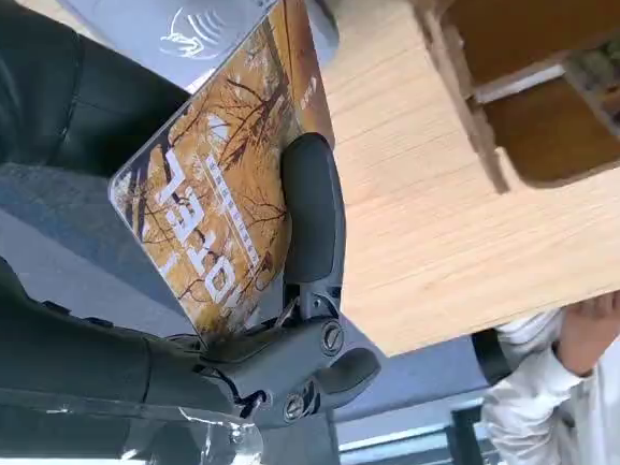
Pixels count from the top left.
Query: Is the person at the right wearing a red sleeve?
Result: No, the sleeve is white
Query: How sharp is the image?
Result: The image is somewhat soft and blurry, especially toward the right side.
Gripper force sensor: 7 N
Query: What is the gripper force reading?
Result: 7 N
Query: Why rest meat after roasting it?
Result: Resting lets the juices settle so the meat stays moist when cut.
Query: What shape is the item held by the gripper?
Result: Flat and rectangular
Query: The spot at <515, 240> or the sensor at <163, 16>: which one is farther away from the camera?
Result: The spot at <515, 240>.
